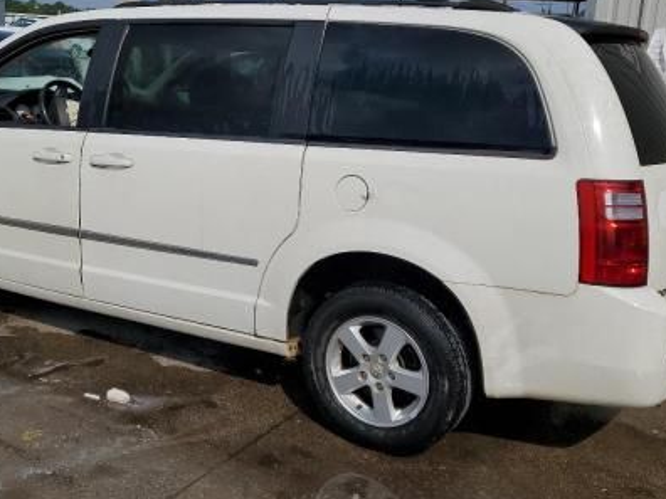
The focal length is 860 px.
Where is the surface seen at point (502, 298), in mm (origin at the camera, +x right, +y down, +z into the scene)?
(619, 176, 3207)

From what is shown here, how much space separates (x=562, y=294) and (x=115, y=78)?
2.30 metres

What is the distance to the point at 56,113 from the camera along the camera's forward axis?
4508 mm

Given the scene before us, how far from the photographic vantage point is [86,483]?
324cm

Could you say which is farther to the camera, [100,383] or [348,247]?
[100,383]

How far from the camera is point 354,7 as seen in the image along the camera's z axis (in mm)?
3559

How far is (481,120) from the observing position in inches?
127

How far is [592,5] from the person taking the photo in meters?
7.71

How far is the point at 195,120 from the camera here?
379cm

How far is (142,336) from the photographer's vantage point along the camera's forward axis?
188 inches

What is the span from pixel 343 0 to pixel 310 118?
0.61 metres

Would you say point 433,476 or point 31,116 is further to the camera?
point 31,116

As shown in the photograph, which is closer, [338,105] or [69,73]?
[338,105]

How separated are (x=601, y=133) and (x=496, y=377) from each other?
986 millimetres

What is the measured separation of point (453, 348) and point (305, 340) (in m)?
0.69

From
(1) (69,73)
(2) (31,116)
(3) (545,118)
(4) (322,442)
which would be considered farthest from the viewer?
(1) (69,73)

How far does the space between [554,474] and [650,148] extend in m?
1.36

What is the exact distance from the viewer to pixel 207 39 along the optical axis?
3847 millimetres

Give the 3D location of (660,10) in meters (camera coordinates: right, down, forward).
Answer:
(2.68, -1.97, 7.08)

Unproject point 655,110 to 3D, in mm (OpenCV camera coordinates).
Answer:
(1285, -561, 3471)

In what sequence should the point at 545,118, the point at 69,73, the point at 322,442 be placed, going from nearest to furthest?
1. the point at 545,118
2. the point at 322,442
3. the point at 69,73

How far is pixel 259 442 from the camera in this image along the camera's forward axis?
3653 millimetres

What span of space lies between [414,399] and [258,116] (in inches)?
53.0
